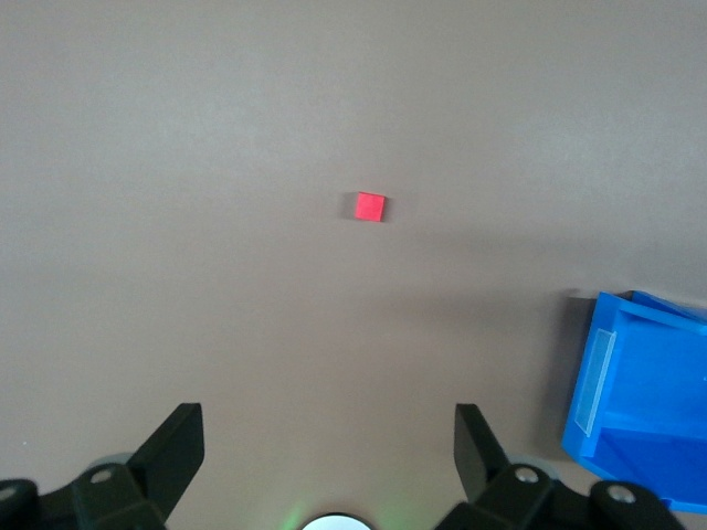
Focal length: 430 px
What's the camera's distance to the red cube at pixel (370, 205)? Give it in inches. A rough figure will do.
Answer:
23
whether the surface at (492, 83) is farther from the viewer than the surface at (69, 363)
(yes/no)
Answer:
No
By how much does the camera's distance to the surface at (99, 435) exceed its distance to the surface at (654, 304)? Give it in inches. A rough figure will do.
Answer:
5
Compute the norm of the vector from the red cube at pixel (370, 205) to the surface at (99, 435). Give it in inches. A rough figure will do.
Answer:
23
